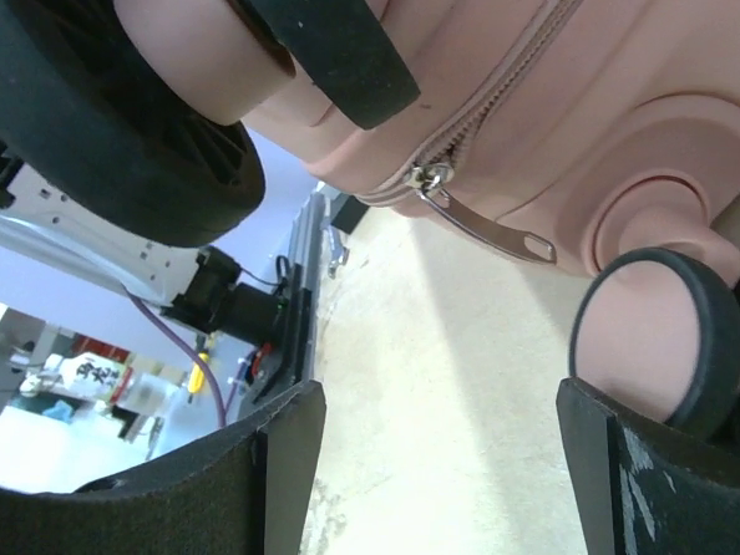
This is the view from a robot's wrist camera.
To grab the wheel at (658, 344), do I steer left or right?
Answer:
For the wheel at (658, 344), it's right.
